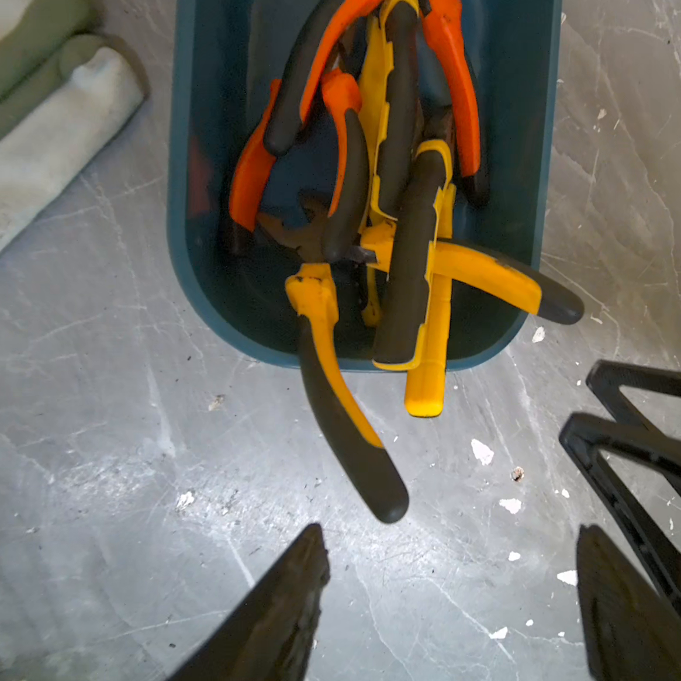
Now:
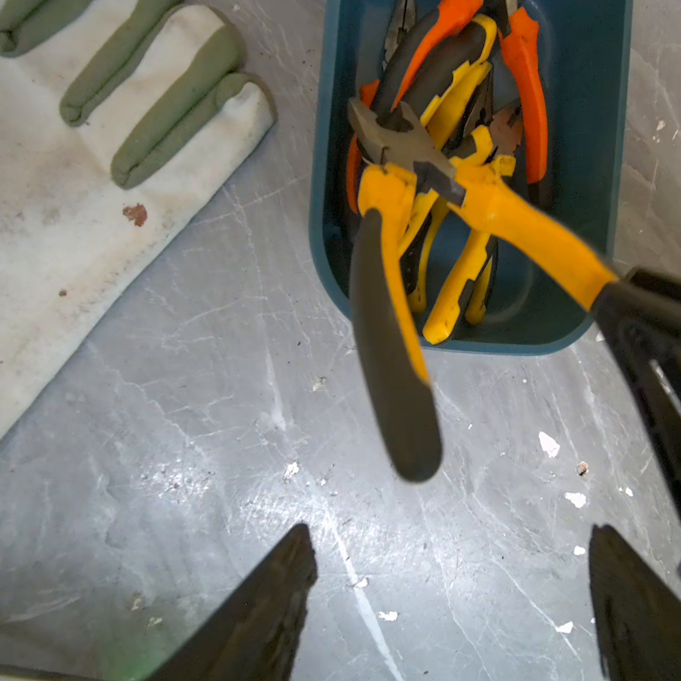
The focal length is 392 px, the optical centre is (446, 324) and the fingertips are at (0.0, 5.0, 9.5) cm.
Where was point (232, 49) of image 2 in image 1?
[80, 4]
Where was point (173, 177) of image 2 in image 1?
[5, 164]
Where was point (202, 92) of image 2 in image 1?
[38, 57]
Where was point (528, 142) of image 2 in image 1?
[459, 133]
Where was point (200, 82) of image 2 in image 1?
[34, 45]
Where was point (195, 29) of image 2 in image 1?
out of view
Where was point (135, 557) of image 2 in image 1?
out of view
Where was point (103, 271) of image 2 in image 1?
out of view
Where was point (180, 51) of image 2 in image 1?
[5, 3]
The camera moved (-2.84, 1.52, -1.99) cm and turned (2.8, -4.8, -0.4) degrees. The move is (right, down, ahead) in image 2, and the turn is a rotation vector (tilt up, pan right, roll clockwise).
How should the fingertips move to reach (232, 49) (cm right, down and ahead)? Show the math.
In image 1: (80, 4)
Lens distortion: small
Corrected for the turn = (80, 4) rotated by (-2.8, 4.8, 0.4) degrees = (150, 53)
Disparity in x = 150 - 232 = -82 px
Pixels from centre = 150 - 446 = -296 px
Depth = (focal length * move right - pixels from centre * move ahead) / disparity = (392 * (-2.84) - (-296) * (-1.99)) / (-82) = (-1113.28 - 589.04) / (-82) = -1702.32 / (-82) = 20.8 cm
Right of the camera: about -11.4 cm
Down from the camera: about -13.7 cm
Offset = (right, down, depth) - fingertips = (-11.4, -13.7, 20.8) - (0.0, 5.0, 9.5) = (-11.4, -18.7, 11.3) cm
Between the fingers? no
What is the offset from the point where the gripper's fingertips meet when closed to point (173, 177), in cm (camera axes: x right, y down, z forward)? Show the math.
In image 1: (5, 164)
Lens distortion: small
Corrected for the turn = (5, 164) rotated by (-2.8, 4.8, 0.4) degrees = (81, 195)
Disparity in x = 81 - 173 = -92 px
Pixels from centre = 81 - 446 = -365 px
Depth = (focal length * move right - pixels from centre * move ahead) / disparity = (392 * (-2.84) - (-365) * (-1.99)) / (-92) = (-1113.28 - 726.35) / (-92) = -1839.63 / (-92) = 20.0 cm
Right of the camera: about -14.0 cm
Down from the camera: about -7.0 cm
Offset = (right, down, depth) - fingertips = (-14.0, -7.0, 20.0) - (0.0, 5.0, 9.5) = (-14.0, -12.0, 10.5) cm
Between the fingers? no
